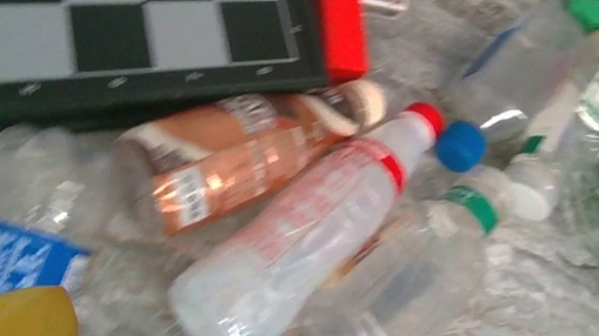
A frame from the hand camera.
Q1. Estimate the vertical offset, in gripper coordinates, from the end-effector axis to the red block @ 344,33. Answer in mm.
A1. Down: 35 mm.

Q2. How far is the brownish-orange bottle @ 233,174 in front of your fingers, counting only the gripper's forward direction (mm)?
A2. 158 mm.

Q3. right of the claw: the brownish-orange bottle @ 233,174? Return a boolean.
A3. False

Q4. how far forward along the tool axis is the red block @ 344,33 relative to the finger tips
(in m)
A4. 0.275 m.

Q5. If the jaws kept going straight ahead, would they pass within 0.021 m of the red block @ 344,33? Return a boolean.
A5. False

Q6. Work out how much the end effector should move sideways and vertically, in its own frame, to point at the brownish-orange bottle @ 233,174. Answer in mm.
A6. Left: 53 mm / down: 71 mm.

